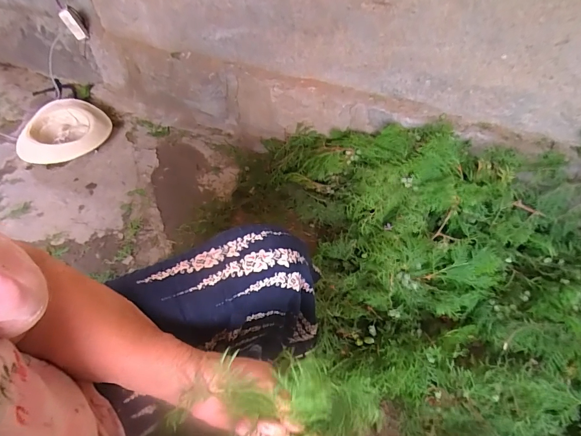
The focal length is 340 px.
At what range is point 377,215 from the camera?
0.82 metres

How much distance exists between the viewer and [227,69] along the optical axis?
1000 mm

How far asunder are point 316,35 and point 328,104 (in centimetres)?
17.2

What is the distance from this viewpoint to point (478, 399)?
2.147 ft

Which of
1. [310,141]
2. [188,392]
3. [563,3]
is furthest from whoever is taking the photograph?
[310,141]

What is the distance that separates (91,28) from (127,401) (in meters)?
1.28

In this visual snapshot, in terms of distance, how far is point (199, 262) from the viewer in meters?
0.37

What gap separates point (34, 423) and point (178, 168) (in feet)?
3.04

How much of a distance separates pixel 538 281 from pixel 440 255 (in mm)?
208

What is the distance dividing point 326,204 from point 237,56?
0.51 m

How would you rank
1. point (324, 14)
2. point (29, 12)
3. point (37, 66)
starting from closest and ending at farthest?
point (324, 14) < point (29, 12) < point (37, 66)

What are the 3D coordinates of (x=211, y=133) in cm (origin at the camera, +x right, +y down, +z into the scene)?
(-27.6, -29.1, 117.6)

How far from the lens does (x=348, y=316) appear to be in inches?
29.67

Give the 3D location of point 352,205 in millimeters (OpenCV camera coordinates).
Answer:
(151, -31, 852)

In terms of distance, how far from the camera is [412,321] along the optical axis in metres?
0.75

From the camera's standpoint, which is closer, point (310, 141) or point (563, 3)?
point (563, 3)

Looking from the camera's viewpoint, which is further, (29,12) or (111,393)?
(29,12)

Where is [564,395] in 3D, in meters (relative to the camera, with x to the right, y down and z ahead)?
(0.478, 0.311, 0.620)

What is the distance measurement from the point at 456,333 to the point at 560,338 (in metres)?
0.17

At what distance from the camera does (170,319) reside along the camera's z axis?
0.35 meters

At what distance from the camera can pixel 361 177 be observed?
0.84 m

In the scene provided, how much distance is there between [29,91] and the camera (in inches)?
53.80

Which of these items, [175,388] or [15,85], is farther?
[15,85]
